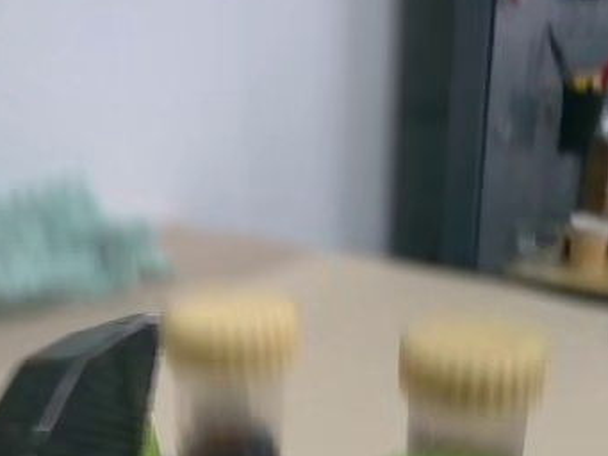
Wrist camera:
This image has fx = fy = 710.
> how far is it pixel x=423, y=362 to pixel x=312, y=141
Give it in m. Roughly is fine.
0.83 m
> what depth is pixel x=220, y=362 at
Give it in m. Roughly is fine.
0.17 m
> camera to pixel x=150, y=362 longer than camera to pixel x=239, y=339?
no
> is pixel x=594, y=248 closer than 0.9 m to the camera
no
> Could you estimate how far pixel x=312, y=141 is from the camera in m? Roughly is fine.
0.97 m
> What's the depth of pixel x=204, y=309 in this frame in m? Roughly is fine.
0.17 m
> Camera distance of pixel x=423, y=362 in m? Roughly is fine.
0.15 m
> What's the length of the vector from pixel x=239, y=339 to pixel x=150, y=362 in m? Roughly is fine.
0.07 m
